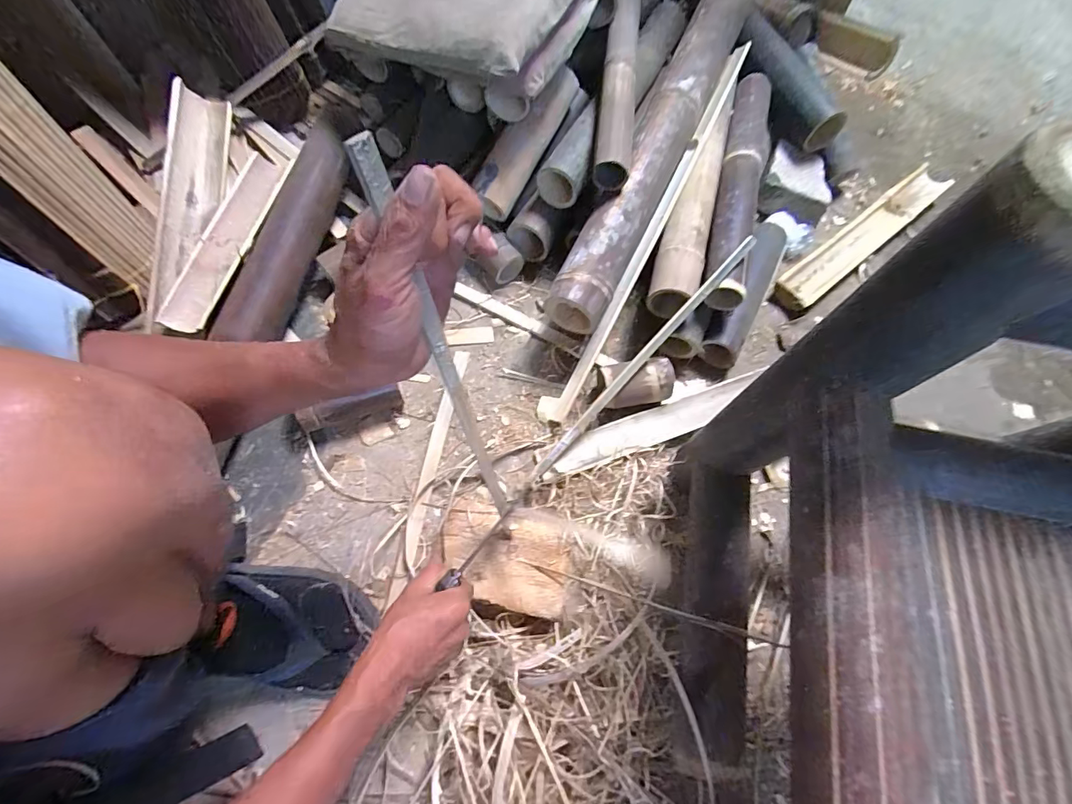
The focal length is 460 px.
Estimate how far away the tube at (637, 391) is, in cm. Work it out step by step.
Edge pixels: (603, 387), (675, 376)
Physical size: about 10.6 cm
Size in the image = sqrt((675 - 603)^2 + (387 - 376)^2) = 73 px
Distance from the camera = focal length * physical size / size in the image = 460 * 10.6 / 73 = 66.8 cm
